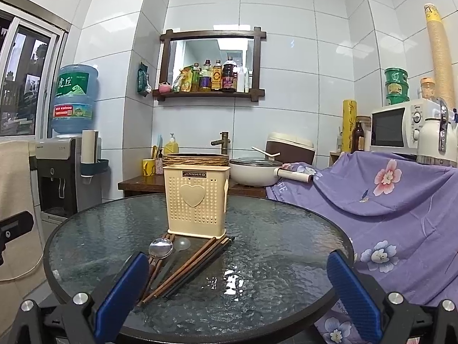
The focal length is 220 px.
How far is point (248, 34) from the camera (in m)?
1.32
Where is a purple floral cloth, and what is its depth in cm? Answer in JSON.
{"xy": [416, 207], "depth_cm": 55.5}
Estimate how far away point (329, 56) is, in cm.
136.5
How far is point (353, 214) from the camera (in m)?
0.81
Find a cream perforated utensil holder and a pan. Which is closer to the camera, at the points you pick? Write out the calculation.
Cream perforated utensil holder: at (196, 201), depth ≈ 48.1 cm
Pan: at (255, 171), depth ≈ 108.0 cm
Comparison: 48.1 < 108.0
Closer to the camera: cream perforated utensil holder
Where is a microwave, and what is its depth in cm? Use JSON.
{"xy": [402, 128], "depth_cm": 75.8}
